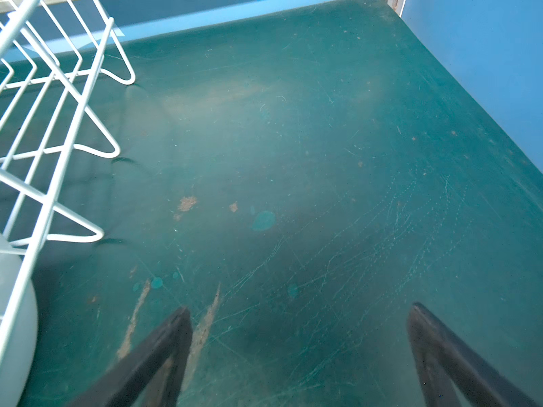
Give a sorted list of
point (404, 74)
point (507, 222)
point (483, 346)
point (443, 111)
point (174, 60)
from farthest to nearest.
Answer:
point (174, 60), point (404, 74), point (443, 111), point (507, 222), point (483, 346)

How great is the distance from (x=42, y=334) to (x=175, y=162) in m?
0.142

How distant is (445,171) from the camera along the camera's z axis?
0.184m

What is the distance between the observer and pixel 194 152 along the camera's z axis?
22.8 cm

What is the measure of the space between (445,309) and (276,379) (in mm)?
115

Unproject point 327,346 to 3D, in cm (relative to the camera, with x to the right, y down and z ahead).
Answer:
(3.6, 8.3, 14.7)

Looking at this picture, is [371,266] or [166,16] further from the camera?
[166,16]

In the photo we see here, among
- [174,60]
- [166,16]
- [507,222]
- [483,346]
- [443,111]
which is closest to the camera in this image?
[483,346]

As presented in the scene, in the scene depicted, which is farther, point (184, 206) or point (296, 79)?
point (296, 79)

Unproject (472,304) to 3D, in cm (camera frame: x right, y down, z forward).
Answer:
(13.4, 6.3, 14.3)

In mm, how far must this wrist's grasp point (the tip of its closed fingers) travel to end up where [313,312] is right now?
66

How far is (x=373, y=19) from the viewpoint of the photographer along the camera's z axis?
29.4 centimetres

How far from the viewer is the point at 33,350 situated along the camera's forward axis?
17.3 cm

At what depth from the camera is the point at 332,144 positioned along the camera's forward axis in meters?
0.211

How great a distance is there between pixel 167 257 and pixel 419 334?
0.169m

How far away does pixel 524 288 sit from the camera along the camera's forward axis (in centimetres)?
14.2

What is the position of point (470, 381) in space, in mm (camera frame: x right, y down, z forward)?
(55, 46, 61)

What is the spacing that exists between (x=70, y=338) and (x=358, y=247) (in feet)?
0.670

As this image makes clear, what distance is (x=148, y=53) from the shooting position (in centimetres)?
31.1

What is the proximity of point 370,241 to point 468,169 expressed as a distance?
11.2cm

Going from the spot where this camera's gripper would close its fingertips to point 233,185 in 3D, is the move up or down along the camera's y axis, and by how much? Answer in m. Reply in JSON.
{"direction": "up", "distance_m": 0.059}

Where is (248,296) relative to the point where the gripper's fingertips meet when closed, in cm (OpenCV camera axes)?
(-2.4, 1.7, 6.9)

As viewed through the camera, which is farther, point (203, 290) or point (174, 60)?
point (174, 60)

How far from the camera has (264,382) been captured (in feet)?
0.476

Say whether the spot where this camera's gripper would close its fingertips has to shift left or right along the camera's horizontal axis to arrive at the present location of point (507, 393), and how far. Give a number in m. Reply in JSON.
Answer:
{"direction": "right", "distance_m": 0.049}

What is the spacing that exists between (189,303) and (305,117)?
0.184 meters

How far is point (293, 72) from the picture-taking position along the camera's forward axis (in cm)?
26.3
